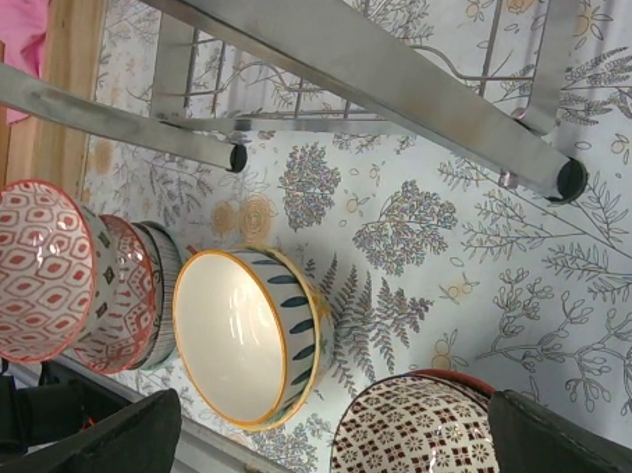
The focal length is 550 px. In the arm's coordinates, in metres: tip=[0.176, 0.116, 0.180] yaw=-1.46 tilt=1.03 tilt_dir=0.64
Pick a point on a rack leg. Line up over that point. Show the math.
Rack leg: pixel (270, 13)
Where the gripper would land: (555, 333)
Error right in the image: about 0.006 m, ignoring height (the point only appears left of the landing spot because of the viewpoint)
Error up in the image: about 0.085 m
Image right, in the arm's axes = (cos(yaw), sin(yaw)) = (cos(-1.46), sin(-1.46)) = (0.111, -0.994)
Image up, in the arm's axes = (-sin(yaw), cos(yaw)) = (0.994, 0.111)
Move = error right * image right + error up * image up = 0.006 * (0.111, -0.994) + 0.085 * (0.994, 0.111) = (0.085, 0.003) m
New position = tip + move = (0.176, 0.116) + (0.085, 0.003) = (0.261, 0.119) m
Distance to move = sqrt(0.085^2 + 0.003^2) = 0.085 m
Lined up before the move (within 0.02 m)? 0.085 >= 0.02, so no
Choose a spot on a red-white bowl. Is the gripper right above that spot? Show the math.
Red-white bowl: pixel (48, 246)
Where the gripper would land: (555, 333)
Error right in the image: about -0.288 m
Error up in the image: about 0.052 m
Image right, in the arm's axes = (cos(yaw), sin(yaw)) = (cos(-1.46), sin(-1.46)) = (0.111, -0.994)
Image up, in the arm's axes = (-sin(yaw), cos(yaw)) = (0.994, 0.111)
Move = error right * image right + error up * image up = -0.288 * (0.111, -0.994) + 0.052 * (0.994, 0.111) = (0.020, 0.292) m
New position = tip + move = (0.176, 0.116) + (0.020, 0.292) = (0.196, 0.408) m
Distance to move = sqrt(0.020^2 + 0.292^2) = 0.293 m
Lined up (within 0.02 m)? 0.293 >= 0.02, so no
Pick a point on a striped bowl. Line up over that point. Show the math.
Striped bowl: pixel (245, 333)
Where the gripper would land: (555, 333)
Error right in the image: about -0.196 m
Error up in the image: about -0.007 m
Image right, in the arm's axes = (cos(yaw), sin(yaw)) = (cos(-1.46), sin(-1.46)) = (0.111, -0.994)
Image up, in the arm's axes = (-sin(yaw), cos(yaw)) = (0.994, 0.111)
Move = error right * image right + error up * image up = -0.196 * (0.111, -0.994) + (-0.007) * (0.994, 0.111) = (-0.029, 0.194) m
New position = tip + move = (0.176, 0.116) + (-0.029, 0.194) = (0.147, 0.310) m
Distance to move = sqrt((-0.029)^2 + 0.194^2) = 0.196 m
Lined up before the move (within 0.02 m)? 0.196 >= 0.02, so no
